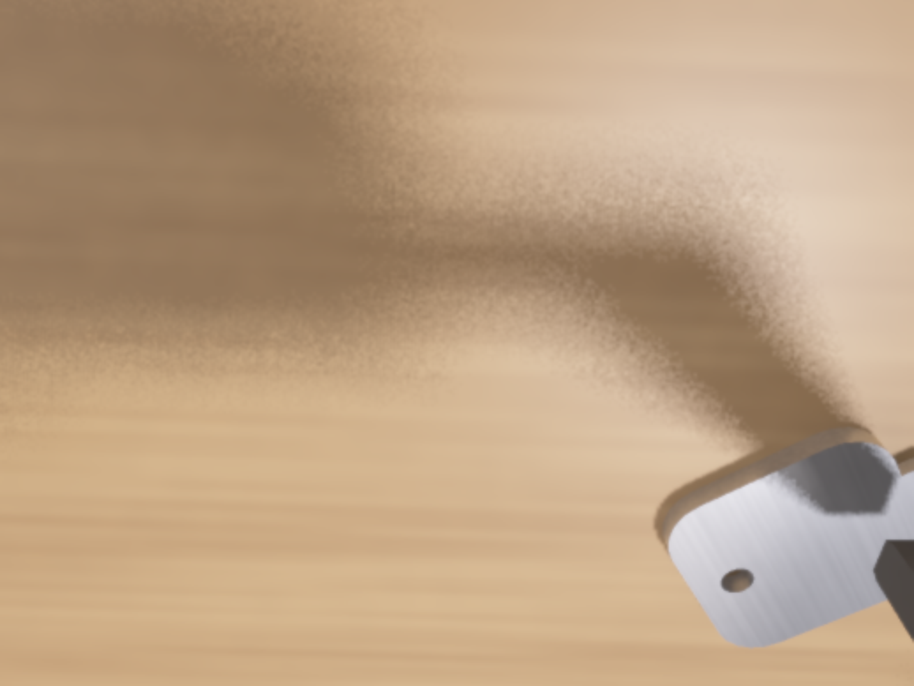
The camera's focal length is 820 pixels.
Compared with the fingertips, point (x=909, y=328) sits off to the side by 5 cm to the right.
Laterally, the key lies away from the gripper tips by 4 cm to the right.
The horizontal offset in the image from the tool tip to point (x=897, y=528) is 6 cm to the right.
Ignoring sideways offset, point (x=909, y=328) is ahead of the fingertips along the tool axis by 1 cm.
